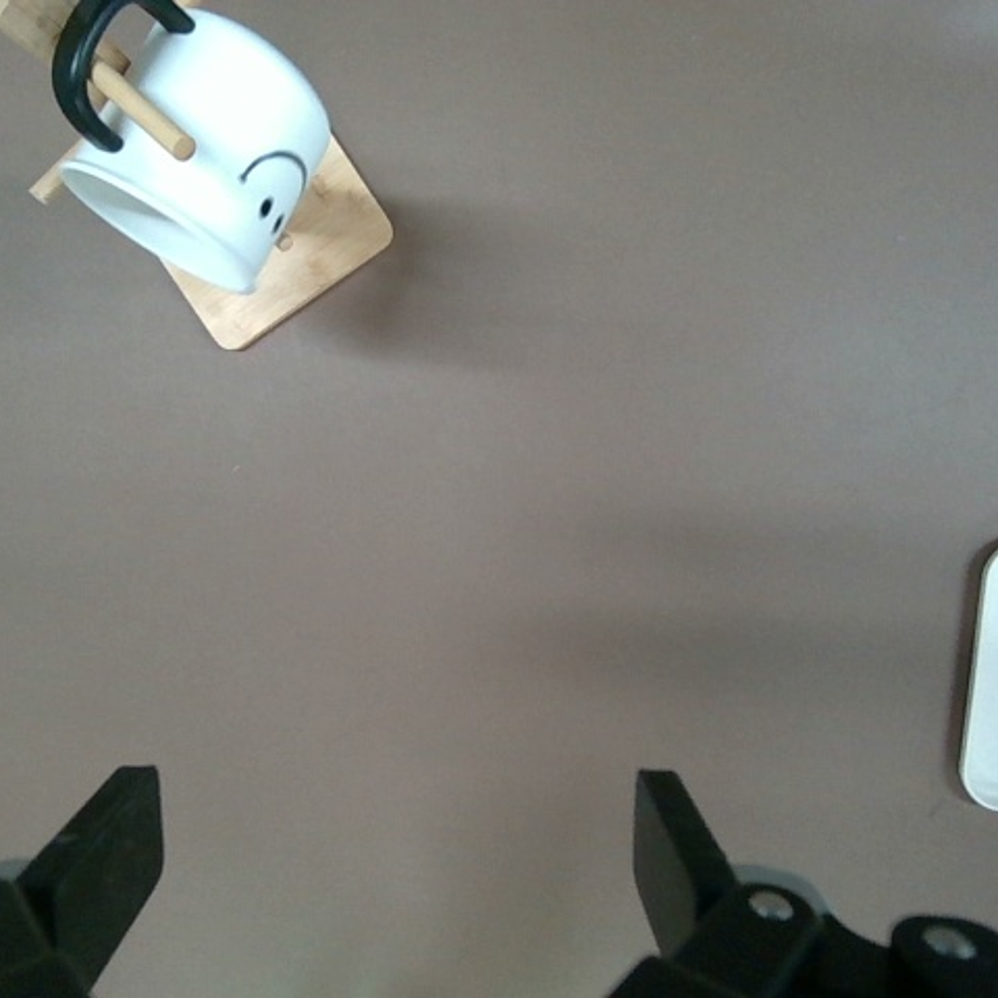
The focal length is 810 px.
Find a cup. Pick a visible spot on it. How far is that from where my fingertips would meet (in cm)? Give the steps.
Where the fingertips would meet: pixel (398, 812), depth: about 16.4 cm
Cup: pixel (208, 213), depth: about 33.5 cm
Ahead = object depth - fingertip depth = 33.5 - 16.4 = 17.1 cm
Right of the fingertips: about -9.0 cm
Down from the fingertips: about -18.5 cm
Total distance = sqrt(ahead^2 + right^2 + down^2) = sqrt(17.1^2 + (-9.0)^2 + (-18.5)^2) = 26.8 cm
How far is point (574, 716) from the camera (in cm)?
65.0
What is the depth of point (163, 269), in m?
0.621
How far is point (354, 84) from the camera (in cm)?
60.0
